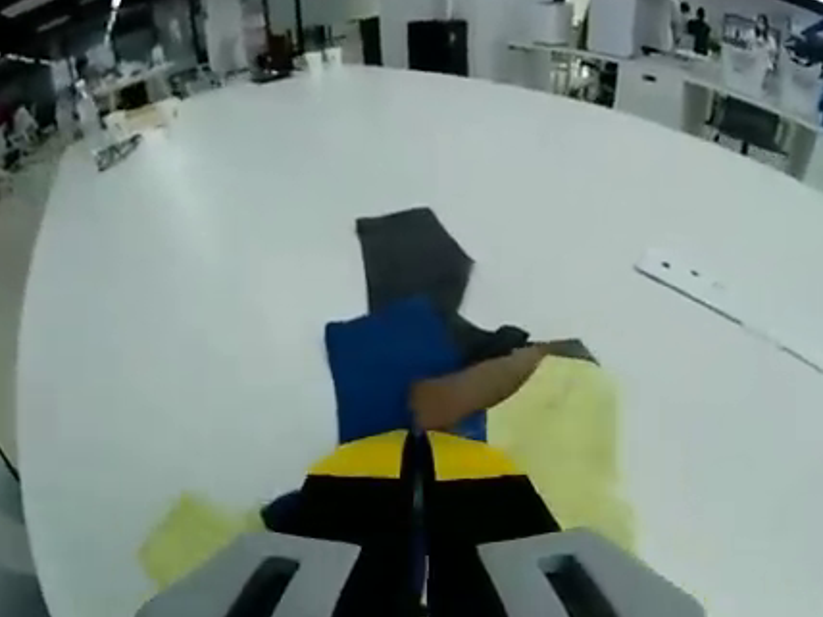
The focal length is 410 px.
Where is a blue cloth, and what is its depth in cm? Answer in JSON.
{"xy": [395, 346], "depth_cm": 29.2}
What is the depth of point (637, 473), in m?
0.20
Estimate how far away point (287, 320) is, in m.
0.33
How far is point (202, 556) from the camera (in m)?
0.16
